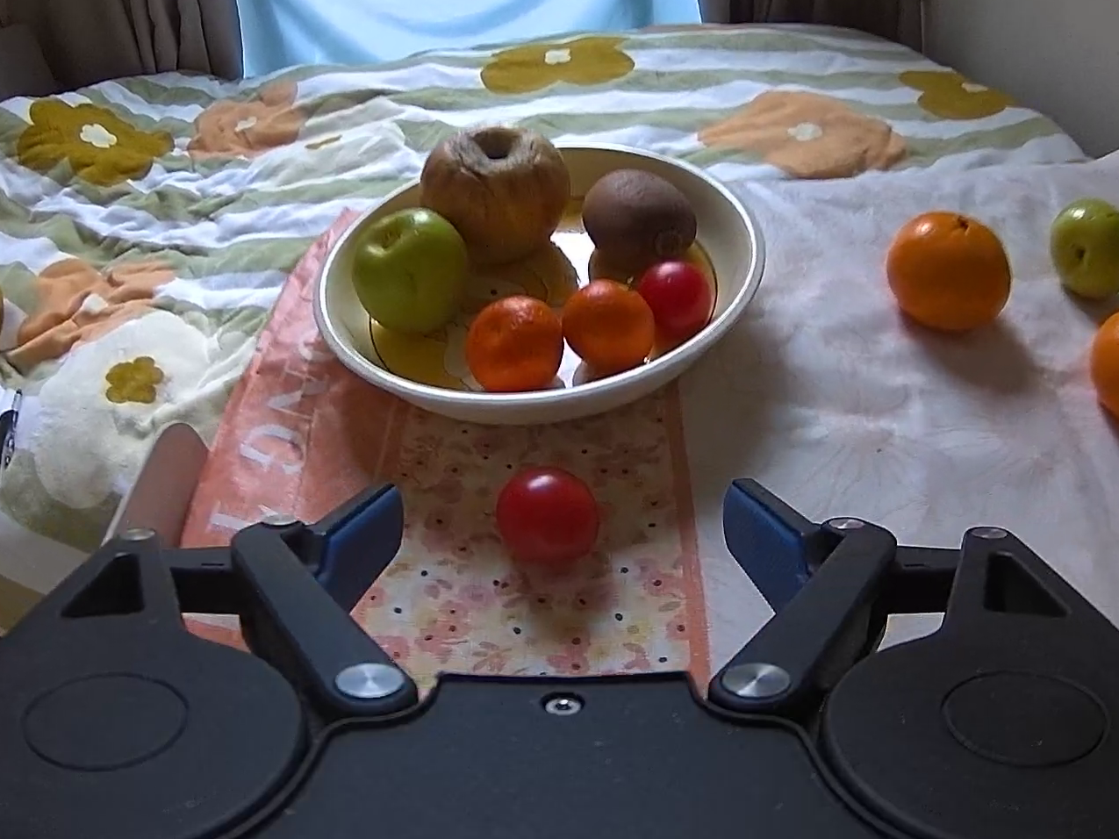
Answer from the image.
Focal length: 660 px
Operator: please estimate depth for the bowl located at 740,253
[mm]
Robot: 278 mm
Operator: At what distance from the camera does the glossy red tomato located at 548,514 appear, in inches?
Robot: 7.7 in
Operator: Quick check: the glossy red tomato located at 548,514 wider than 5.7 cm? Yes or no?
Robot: no
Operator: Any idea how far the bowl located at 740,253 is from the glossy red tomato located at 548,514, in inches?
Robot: 5.8 in
